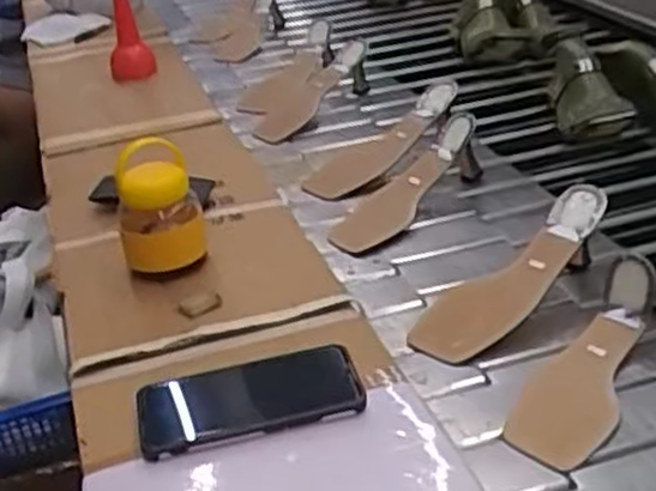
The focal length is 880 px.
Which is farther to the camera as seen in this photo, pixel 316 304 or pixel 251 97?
pixel 251 97

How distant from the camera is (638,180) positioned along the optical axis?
41.61 inches

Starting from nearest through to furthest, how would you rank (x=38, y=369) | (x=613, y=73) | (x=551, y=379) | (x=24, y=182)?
(x=551, y=379) < (x=38, y=369) < (x=613, y=73) < (x=24, y=182)

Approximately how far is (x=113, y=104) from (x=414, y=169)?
490 millimetres

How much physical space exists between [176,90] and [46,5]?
1.934 ft

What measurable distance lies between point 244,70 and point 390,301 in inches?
28.93

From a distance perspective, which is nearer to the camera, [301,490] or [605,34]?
[301,490]

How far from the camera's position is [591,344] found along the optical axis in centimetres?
75.5

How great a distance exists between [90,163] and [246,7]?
690mm

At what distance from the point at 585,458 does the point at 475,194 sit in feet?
1.44

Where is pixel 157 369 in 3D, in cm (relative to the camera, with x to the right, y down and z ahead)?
(-13.6, 9.9, 70.2)

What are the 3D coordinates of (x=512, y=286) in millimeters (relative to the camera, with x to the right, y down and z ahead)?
(168, 38, 809)

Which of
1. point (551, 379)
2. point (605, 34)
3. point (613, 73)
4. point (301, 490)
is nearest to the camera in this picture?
point (301, 490)

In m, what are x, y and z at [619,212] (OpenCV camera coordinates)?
(0.330, -0.037, 1.015)

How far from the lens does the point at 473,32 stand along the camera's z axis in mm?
1455

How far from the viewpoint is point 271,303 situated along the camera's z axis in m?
0.78

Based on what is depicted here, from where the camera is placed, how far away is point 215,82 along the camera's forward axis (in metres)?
1.48

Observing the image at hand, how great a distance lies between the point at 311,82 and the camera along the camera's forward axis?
1283 mm

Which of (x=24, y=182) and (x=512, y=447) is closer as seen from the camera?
(x=512, y=447)

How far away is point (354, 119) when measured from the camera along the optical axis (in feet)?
4.23

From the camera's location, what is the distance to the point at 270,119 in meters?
1.33

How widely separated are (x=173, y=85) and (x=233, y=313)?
2.046 feet

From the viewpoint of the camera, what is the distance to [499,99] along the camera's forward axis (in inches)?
50.80
